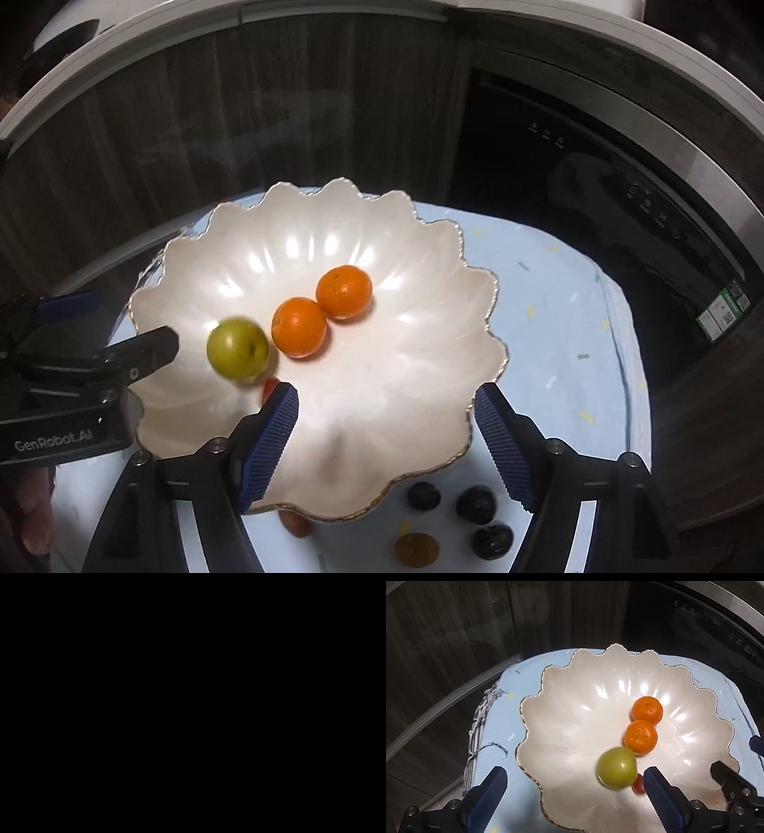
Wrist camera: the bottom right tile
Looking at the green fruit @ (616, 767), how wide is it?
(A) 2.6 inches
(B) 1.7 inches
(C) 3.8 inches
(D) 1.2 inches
B
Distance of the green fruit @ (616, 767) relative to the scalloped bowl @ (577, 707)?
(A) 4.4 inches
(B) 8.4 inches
A
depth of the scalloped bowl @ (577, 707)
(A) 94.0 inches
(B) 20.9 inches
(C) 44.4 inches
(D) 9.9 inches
D
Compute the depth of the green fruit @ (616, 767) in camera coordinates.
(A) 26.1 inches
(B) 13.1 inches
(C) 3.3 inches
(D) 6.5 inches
D
